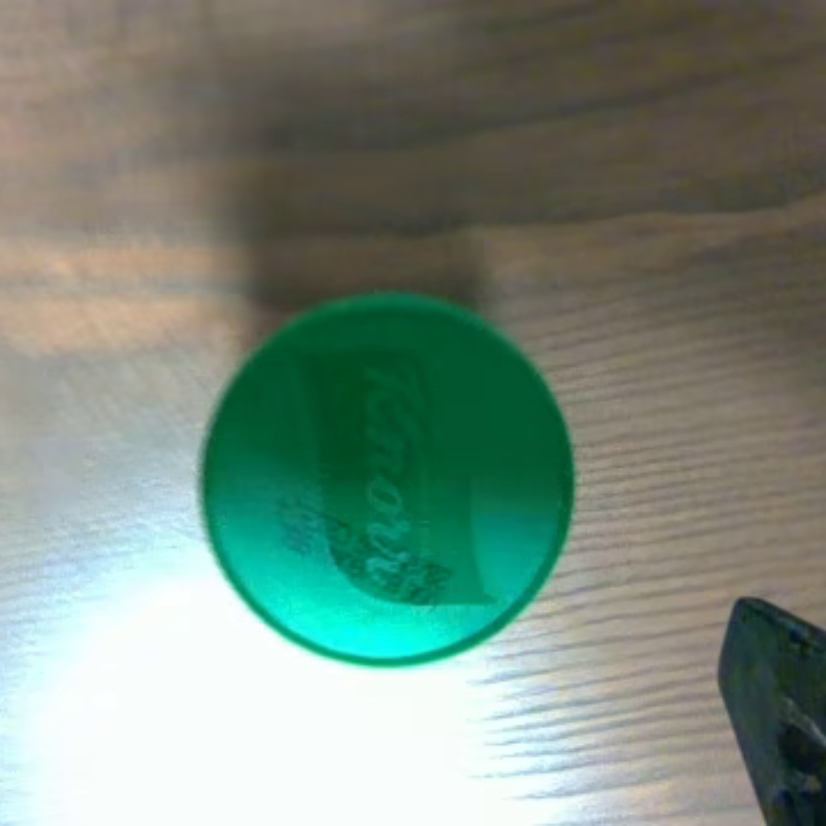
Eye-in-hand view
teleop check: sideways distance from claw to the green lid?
1.0 cm to the right
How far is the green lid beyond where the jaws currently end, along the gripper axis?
Approx. 4.0 cm
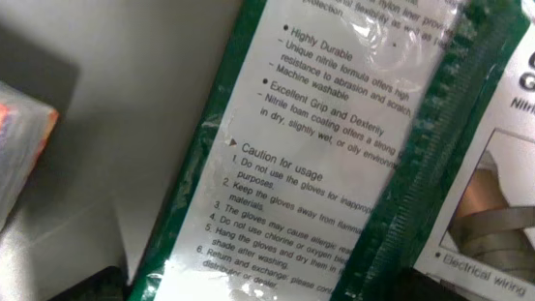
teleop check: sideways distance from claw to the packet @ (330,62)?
2.2 cm to the right
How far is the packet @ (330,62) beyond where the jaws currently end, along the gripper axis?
Approx. 2.3 cm
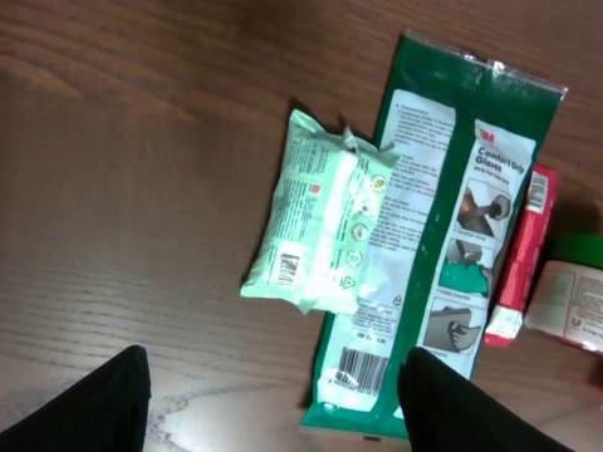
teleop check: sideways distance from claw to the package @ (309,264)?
2.6 cm to the right
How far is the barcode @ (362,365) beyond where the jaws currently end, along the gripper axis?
Approx. 15.7 cm
